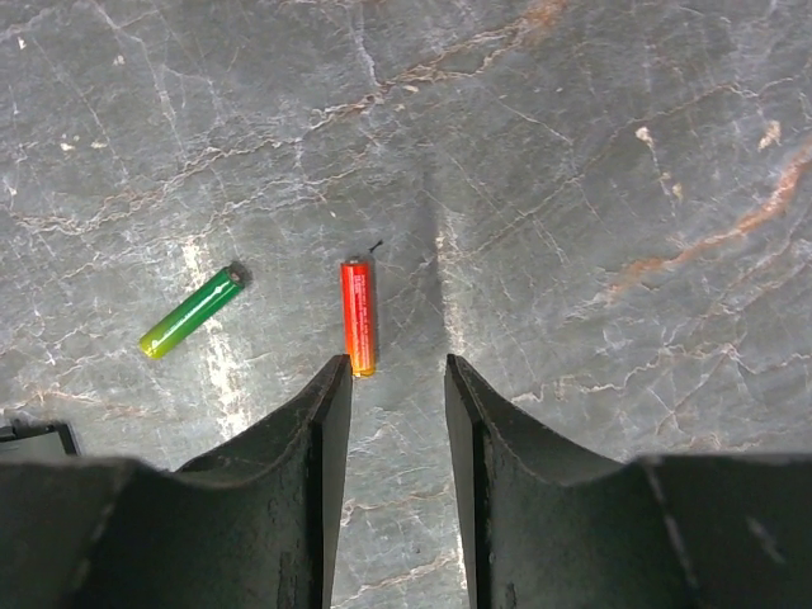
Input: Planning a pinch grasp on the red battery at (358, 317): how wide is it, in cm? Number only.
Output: 1.2
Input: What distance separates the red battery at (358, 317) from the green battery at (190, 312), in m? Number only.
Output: 0.059
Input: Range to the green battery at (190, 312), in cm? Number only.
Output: 17.5
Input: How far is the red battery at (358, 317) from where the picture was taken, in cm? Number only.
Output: 17.9
